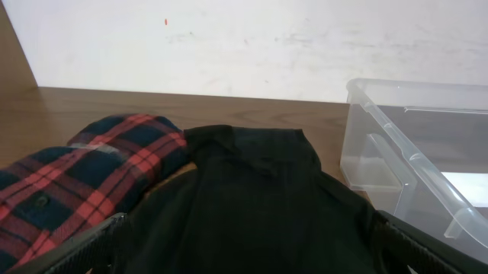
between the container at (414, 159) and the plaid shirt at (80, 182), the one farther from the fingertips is the plaid shirt.
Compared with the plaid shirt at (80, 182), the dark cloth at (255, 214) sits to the right in the photo.
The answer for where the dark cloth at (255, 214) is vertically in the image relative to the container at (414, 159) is down.
